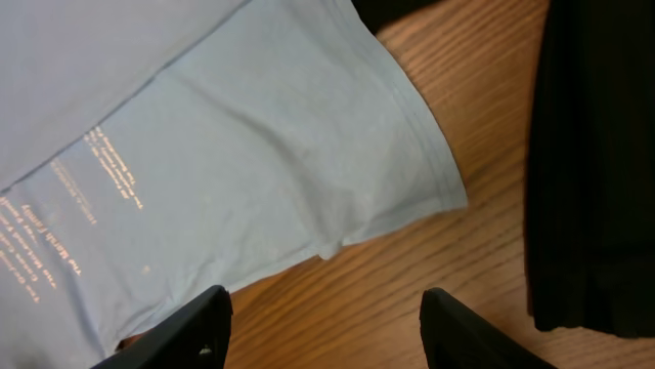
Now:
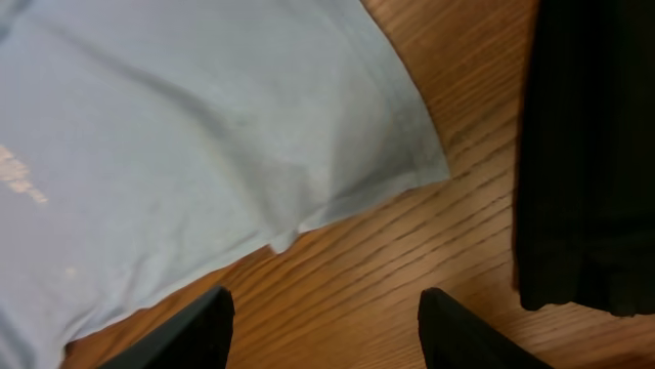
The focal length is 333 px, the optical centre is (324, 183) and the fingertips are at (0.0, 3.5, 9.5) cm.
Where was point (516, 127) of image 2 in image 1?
[523, 168]
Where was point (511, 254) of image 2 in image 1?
[524, 279]
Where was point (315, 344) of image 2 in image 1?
[347, 358]
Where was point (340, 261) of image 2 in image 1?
[375, 276]
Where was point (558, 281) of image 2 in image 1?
[566, 303]
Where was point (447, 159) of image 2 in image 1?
[467, 190]
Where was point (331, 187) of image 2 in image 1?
[372, 208]
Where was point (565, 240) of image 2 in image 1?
[569, 264]
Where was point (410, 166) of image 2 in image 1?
[436, 193]
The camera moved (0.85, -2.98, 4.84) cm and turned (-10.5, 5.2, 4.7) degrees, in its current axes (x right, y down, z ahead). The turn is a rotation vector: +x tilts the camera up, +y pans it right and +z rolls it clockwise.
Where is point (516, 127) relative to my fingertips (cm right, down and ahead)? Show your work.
In image 1: (523, 168)
Lens distortion: small
Corrected for the turn = (523, 168) rotated by (10.5, -5.2, -4.7) degrees = (485, 93)
Parallax in y = 93 - 127 = -34 px
Pixels from centre = 93 - 183 = -90 px
Depth = (focal length * move down - pixels from centre * move ahead) / parallax = (333 * (-2.98) - (-90) * 4.84) / (-34) = (-992.34 - (-435.6)) / (-34) = -556.74 / (-34) = 16.4 cm
Right of the camera = (x - centre x) * depth / focal length = (516 - 324) * 16.4 / 333 = 9.5 cm
Down from the camera = (y - centre y) * depth / focal length = (127 - 183) * 16.4 / 333 = -2.8 cm
Offset = (right, down, depth) - fingertips = (9.5, -2.8, 16.4) - (0.0, 3.5, 9.5) = (9.5, -6.3, 6.9) cm
Between the fingers? no
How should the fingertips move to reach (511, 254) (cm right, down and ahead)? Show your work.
In image 1: (524, 279)
Lens distortion: small
Corrected for the turn = (524, 279) rotated by (10.5, -5.2, -4.7) degrees = (484, 199)
Parallax in y = 199 - 254 = -55 px
Pixels from centre = 199 - 183 = 16 px
Depth = (focal length * move down - pixels from centre * move ahead) / parallax = (333 * (-2.98) - 16 * 4.84) / (-55) = (-992.34 - 77.44) / (-55) = -1069.78 / (-55) = 19.5 cm
Right of the camera = (x - centre x) * depth / focal length = (511 - 324) * 19.5 / 333 = 11.0 cm
Down from the camera = (y - centre y) * depth / focal length = (254 - 183) * 19.5 / 333 = 4.2 cm
Offset = (right, down, depth) - fingertips = (11.0, 4.2, 19.5) - (0.0, 3.5, 9.5) = (11.0, 0.7, 10.0) cm
Between the fingers? no
